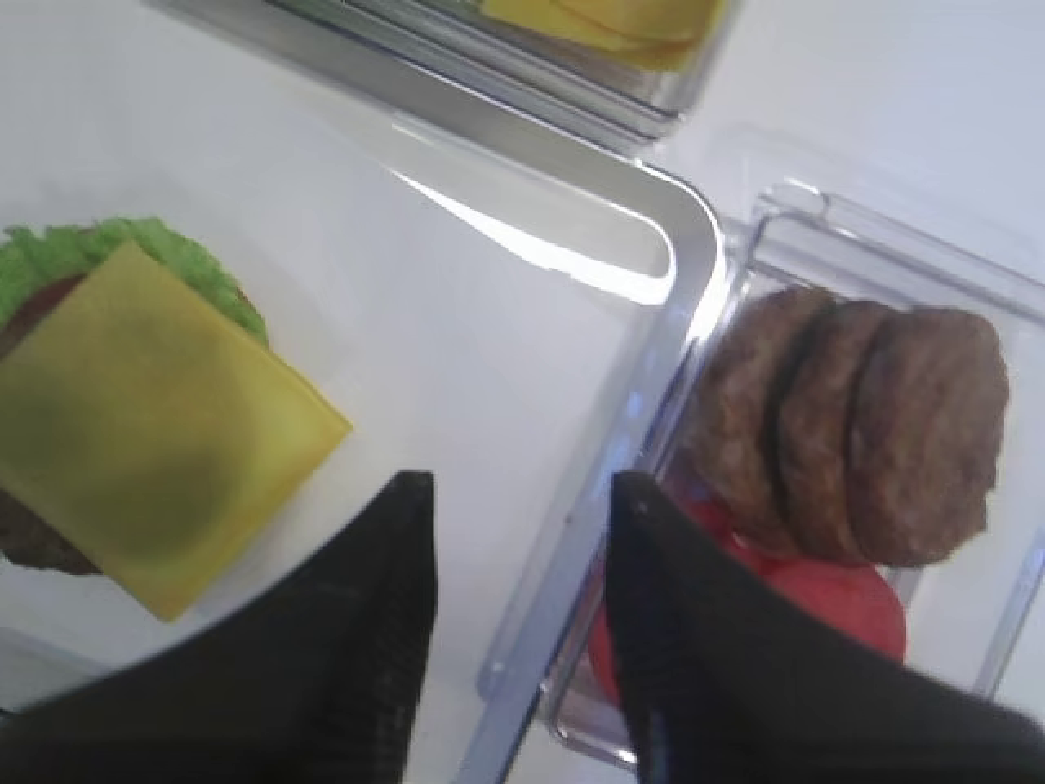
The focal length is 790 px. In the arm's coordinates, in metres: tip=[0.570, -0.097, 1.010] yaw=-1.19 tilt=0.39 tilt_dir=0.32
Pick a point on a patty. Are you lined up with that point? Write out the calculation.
Patty: at (931, 404)
Where the gripper would land: (511, 459)
Error right in the picture ≈ 0.135 m
Error up in the picture ≈ 0.023 m
Picture right, in the arm's axes = (cos(yaw), sin(yaw)) = (cos(-1.19), sin(-1.19)) = (0.372, -0.928)
Picture up, in the arm's axes = (-sin(yaw), cos(yaw)) = (0.928, 0.372)
Move = error right × picture right + error up × picture up = 0.135 × (0.372, -0.928) + 0.023 × (0.928, 0.372) = (0.072, -0.117) m
Goal = tip + move = (0.570, -0.097) + (0.072, -0.117) = (0.642, -0.214) m
Distance to move = √(0.072² + (-0.117)²) = 0.137 m
Lined up (within 0.02 m)? 0.137 ≥ 0.02, so no
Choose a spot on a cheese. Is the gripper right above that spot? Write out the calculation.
Cheese: at (160, 433)
Where the gripper would land: (511, 459)
Error right in the picture ≈ -0.109 m
Error up in the picture ≈ 0.013 m
Picture right, in the arm's axes = (cos(yaw), sin(yaw)) = (cos(-1.19), sin(-1.19)) = (0.372, -0.928)
Picture up, in the arm's axes = (-sin(yaw), cos(yaw)) = (0.928, 0.372)
Move = error right × picture right + error up × picture up = -0.109 × (0.372, -0.928) + 0.013 × (0.928, 0.372) = (-0.028, 0.106) m
Goal = tip + move = (0.570, -0.097) + (-0.028, 0.106) = (0.542, 0.009) m
Distance to move = √((-0.028)² + 0.106²) = 0.110 m
Lined up (within 0.02 m)? 0.110 ≥ 0.02, so no
